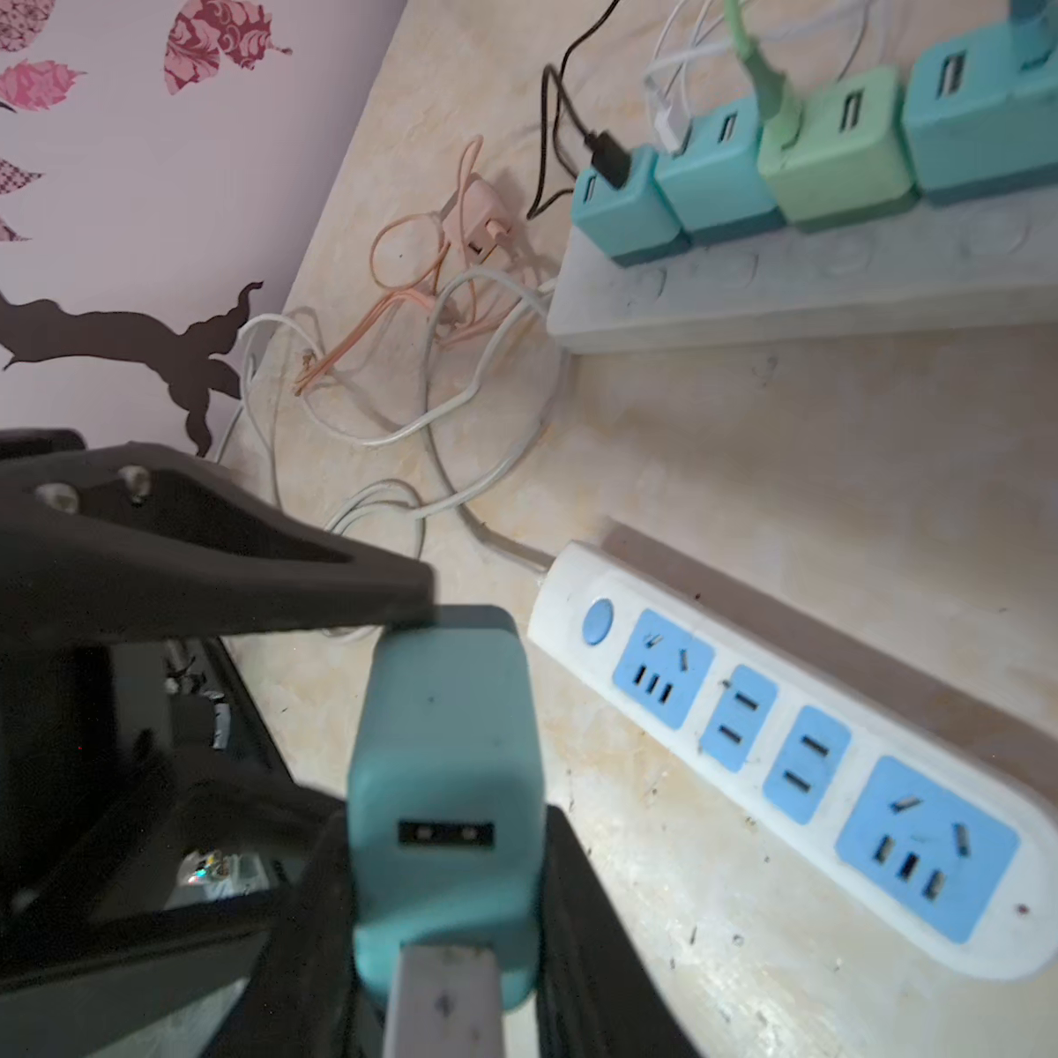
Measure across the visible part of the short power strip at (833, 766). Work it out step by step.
Actual span ~ 5.1 cm
Opposite edges: (782, 836), (878, 706)
Span in pixels = sqrt((878 - 782)**2 + (836 - 706)**2) = 162 px
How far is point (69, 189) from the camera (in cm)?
60.0
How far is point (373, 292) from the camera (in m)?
0.54
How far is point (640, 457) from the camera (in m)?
0.30
